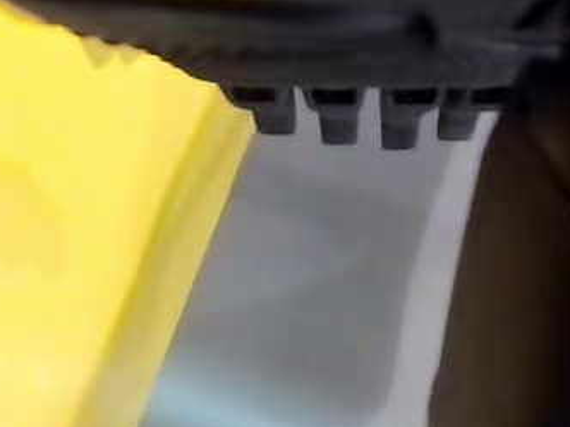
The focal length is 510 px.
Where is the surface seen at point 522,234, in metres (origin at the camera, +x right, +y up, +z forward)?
(0.025, -0.002, 0.051)

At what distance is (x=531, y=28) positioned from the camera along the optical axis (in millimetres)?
47

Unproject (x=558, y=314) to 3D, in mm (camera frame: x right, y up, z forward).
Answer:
(26, -10, 45)

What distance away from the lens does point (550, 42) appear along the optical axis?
1.90 inches

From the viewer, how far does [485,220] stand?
2.36 inches

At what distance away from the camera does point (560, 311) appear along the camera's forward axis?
45 mm

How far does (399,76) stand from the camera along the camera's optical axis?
68 millimetres

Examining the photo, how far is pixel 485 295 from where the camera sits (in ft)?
0.196

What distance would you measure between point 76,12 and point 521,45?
0.152 feet

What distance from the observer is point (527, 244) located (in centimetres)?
5.0

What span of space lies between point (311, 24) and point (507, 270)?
0.110ft

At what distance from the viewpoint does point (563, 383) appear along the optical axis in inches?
1.80

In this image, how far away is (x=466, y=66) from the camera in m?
0.059

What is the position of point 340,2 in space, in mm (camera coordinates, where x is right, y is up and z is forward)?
(5, 19, 46)
